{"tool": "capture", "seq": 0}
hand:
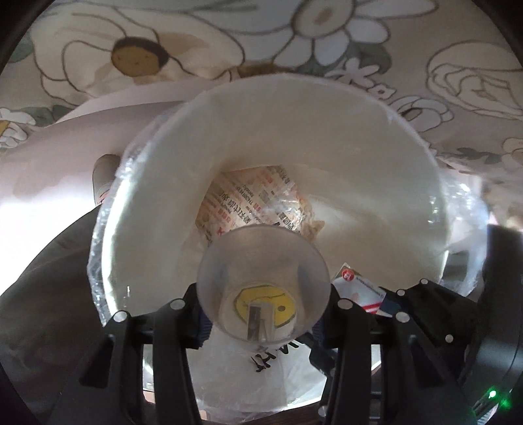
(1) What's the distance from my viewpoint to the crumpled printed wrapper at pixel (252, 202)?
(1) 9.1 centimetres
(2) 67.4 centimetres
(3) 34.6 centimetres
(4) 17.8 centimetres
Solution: (3)
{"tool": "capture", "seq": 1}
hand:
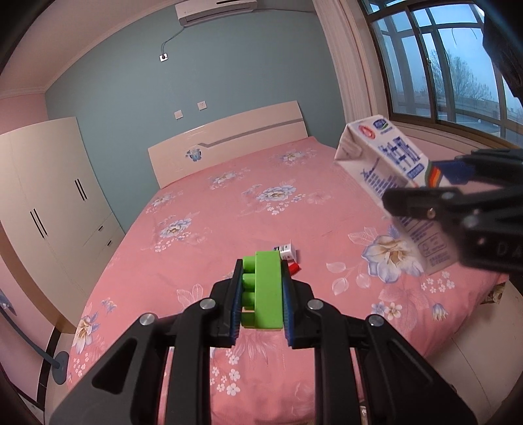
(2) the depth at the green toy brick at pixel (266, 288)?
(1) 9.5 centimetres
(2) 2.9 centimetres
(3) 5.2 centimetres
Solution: (1)
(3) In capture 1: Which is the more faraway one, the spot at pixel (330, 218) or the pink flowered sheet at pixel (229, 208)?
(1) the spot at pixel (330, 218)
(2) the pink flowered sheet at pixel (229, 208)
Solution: (2)
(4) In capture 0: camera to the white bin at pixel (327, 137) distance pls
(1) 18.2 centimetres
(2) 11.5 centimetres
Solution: (2)
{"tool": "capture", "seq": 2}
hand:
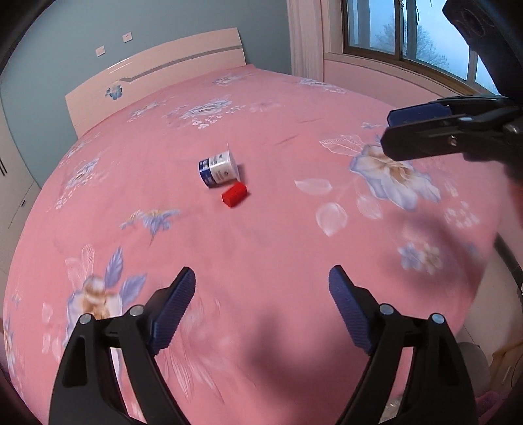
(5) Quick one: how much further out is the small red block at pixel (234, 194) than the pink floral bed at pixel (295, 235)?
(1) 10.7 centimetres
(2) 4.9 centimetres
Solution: (2)
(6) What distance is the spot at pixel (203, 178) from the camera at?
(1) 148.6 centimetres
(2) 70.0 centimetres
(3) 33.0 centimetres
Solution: (3)
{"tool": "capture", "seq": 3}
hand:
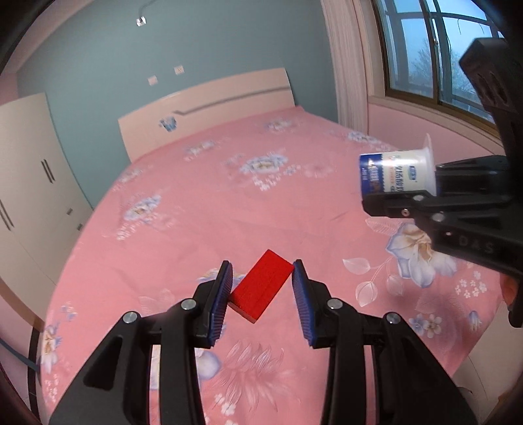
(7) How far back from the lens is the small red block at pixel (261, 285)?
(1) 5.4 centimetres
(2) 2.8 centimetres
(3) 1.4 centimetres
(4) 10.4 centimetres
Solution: (4)
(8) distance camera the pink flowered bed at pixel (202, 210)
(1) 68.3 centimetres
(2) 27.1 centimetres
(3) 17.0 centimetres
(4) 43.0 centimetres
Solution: (1)
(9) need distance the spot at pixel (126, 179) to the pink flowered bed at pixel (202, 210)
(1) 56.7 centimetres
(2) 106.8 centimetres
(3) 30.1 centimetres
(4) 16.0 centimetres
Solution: (2)
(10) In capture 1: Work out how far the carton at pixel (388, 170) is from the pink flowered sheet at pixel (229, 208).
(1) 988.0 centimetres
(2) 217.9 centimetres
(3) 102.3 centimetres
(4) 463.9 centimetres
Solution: (3)
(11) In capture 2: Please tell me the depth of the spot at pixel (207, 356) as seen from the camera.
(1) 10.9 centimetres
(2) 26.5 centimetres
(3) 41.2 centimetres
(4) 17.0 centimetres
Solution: (4)
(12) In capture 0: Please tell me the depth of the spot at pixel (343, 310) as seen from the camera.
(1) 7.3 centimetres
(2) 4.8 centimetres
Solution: (1)
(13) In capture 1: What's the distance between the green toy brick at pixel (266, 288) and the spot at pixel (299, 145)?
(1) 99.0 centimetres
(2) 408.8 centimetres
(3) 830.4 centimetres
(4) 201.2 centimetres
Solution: (4)
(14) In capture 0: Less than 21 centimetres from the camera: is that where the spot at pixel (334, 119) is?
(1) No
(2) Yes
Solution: (2)
